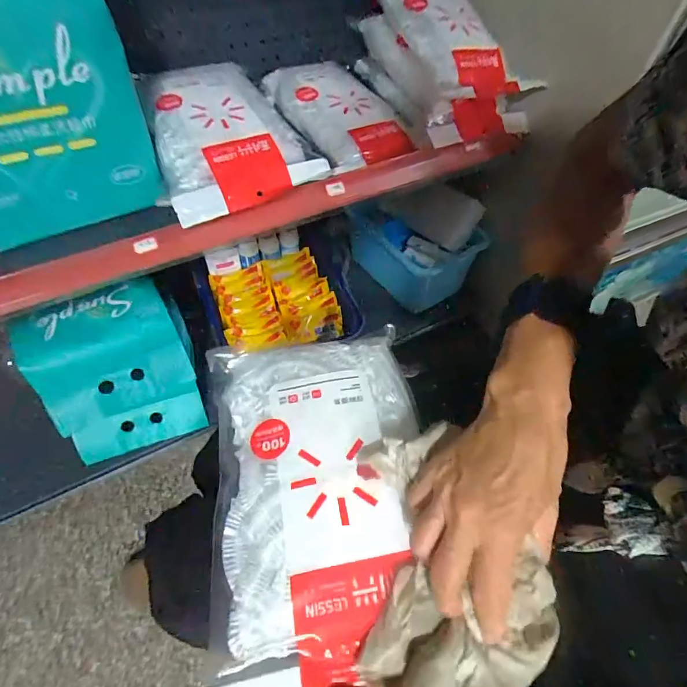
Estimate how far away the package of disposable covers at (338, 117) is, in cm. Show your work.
Edges: (262, 81), (415, 148)
True size ≈ 24.3 cm
Apparent size = √((415 - 262)² + (148 - 81)²) = 167 px
Focal length ≈ 420 px
Depth = focal length · true size / apparent size = 420 · 24.3 / 167 = 61.1 cm
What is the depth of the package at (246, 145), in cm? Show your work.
Edges: (174, 212), (328, 161)
True size ≈ 20.0 cm
Apparent size = √((328 - 174)² + (212 - 161)²) = 162 px
Depth = focal length · true size / apparent size = 420 · 20.0 / 162 = 51.9 cm
